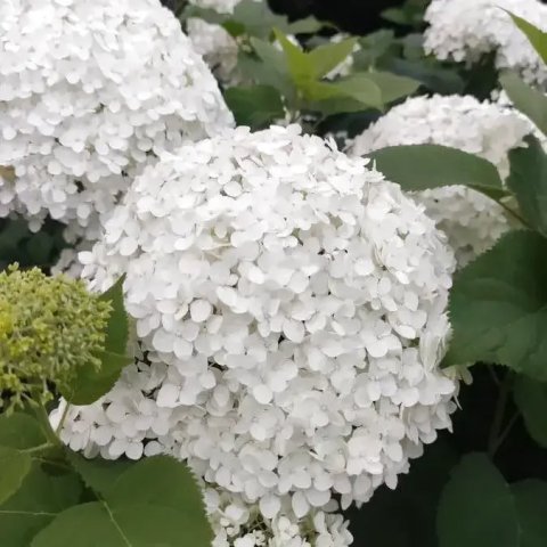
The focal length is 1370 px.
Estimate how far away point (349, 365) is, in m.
0.709
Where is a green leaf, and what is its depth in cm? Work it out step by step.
Position in the image: (437, 169)
Endpoints: (369, 155), (500, 179)
Span in the image = sqrt((500 - 369)^2 + (179 - 155)^2) = 133 px
True span ≈ 8.0 cm
Depth = focal length * true span / span in the image = 1370 * 8.0 / 133 = 82.4 cm
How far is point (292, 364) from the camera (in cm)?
70.3
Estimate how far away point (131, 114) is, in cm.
84.3
